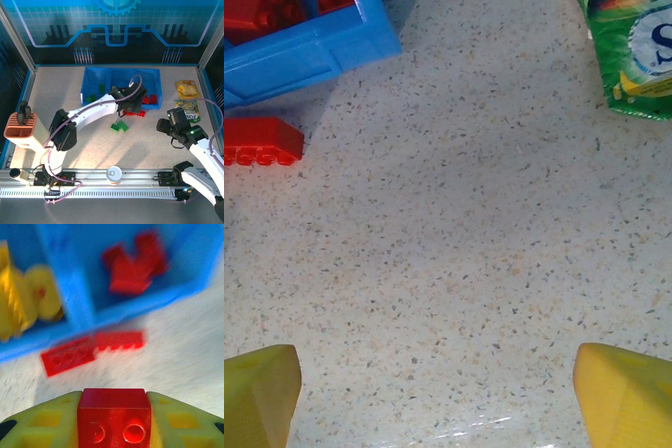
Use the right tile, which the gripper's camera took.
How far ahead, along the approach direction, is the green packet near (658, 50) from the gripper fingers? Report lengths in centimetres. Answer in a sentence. Projected onto the approach axis, the distance from the fingertips to the green packet near (658, 50) comes to 14.4cm.
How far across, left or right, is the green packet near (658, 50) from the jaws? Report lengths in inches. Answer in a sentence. The lateral move that lines the hand up with the green packet near (658, 50) is 4.6in right.
